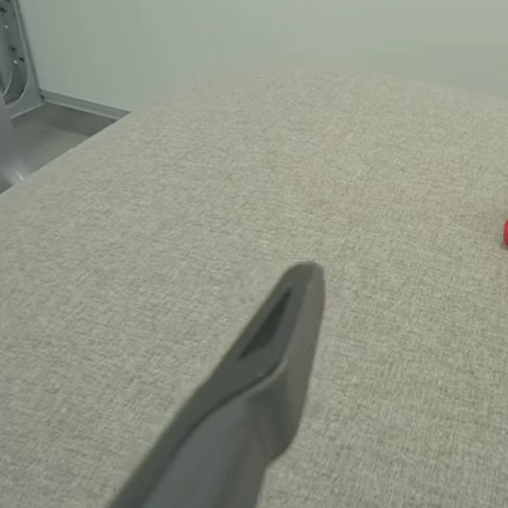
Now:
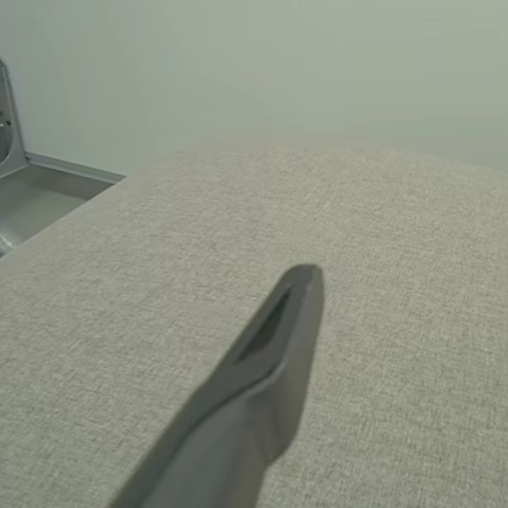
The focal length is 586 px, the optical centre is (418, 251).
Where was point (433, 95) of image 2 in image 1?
[459, 28]
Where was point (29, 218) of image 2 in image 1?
[43, 153]
